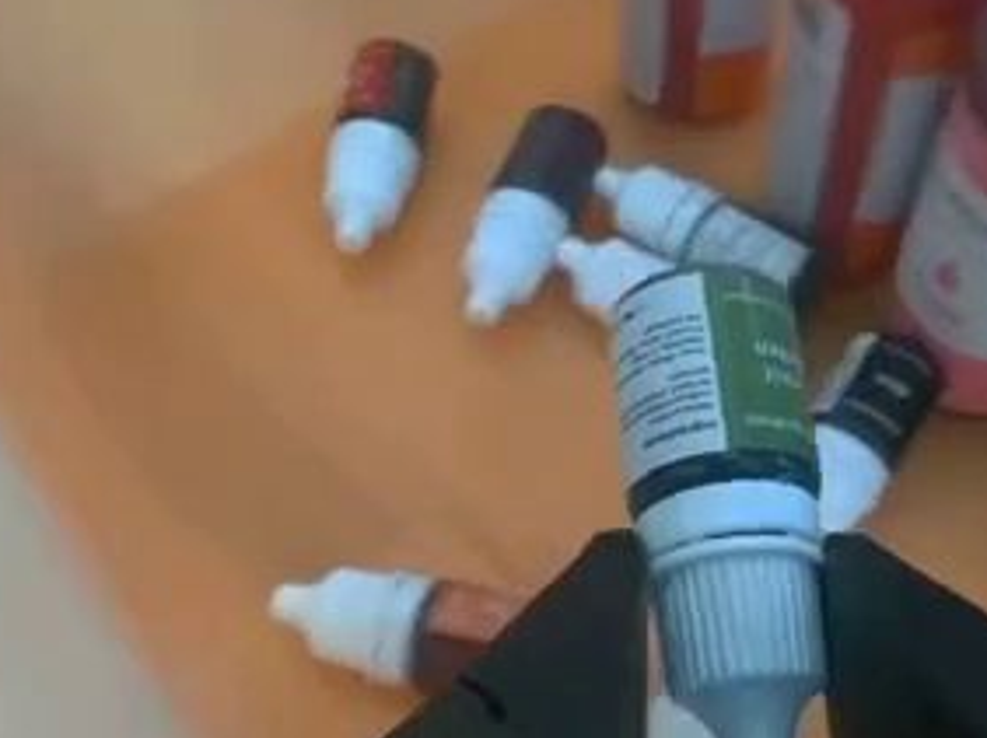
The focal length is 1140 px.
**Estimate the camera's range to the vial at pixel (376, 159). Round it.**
0.23 meters

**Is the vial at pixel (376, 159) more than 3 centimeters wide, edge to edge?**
no

